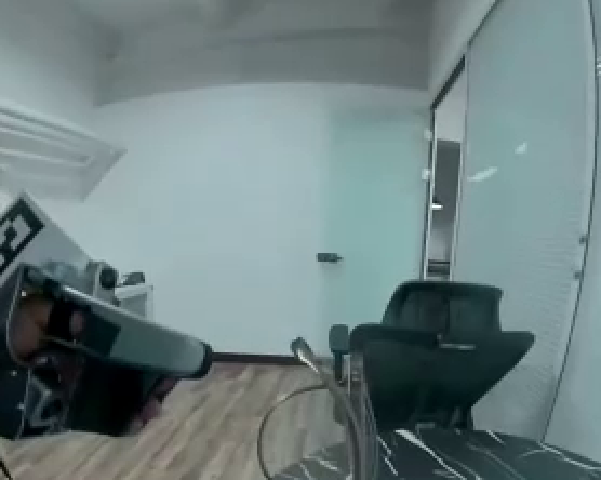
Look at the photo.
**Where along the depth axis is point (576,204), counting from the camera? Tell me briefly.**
The depth of point (576,204) is 76 cm.

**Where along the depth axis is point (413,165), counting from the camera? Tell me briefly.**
The depth of point (413,165) is 280 cm.

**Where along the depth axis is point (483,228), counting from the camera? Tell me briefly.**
The depth of point (483,228) is 142 cm.

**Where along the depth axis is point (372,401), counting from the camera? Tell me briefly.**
The depth of point (372,401) is 92 cm.

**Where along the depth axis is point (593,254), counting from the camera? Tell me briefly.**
The depth of point (593,254) is 66 cm.

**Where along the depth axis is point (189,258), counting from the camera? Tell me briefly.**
The depth of point (189,258) is 292 cm.

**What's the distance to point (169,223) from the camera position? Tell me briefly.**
Along the camera's viewing axis, point (169,223) is 298 cm out.

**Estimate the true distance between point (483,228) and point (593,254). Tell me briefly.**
Taking depth into account, point (483,228) and point (593,254) are 77 cm apart.

